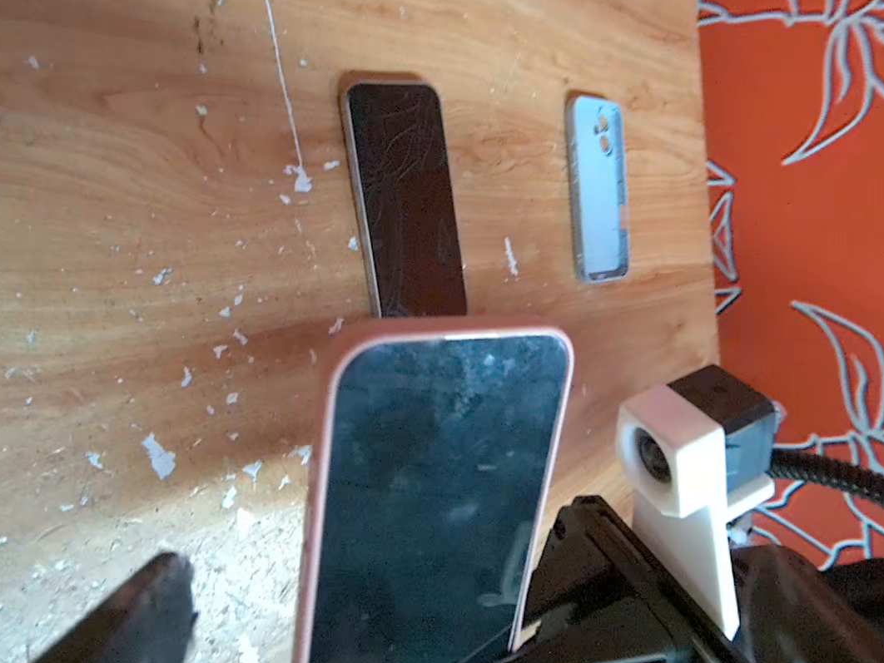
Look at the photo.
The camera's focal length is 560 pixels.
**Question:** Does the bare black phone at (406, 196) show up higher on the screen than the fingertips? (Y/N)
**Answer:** Y.

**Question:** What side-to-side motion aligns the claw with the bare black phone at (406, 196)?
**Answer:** To line the gripper up with the bare black phone at (406, 196), it needs to move 2.9 cm left.

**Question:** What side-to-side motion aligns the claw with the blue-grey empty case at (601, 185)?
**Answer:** To line the gripper up with the blue-grey empty case at (601, 185), it needs to move 13.2 cm right.

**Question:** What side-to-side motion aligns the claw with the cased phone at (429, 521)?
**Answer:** To line the gripper up with the cased phone at (429, 521), it needs to move 0.8 cm left.

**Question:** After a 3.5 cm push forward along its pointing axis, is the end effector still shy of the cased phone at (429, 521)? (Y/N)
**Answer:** Y

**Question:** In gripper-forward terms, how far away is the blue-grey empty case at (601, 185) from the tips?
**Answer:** Along where the gripper points, the separation between its tips and the blue-grey empty case at (601, 185) is 41.4 cm.

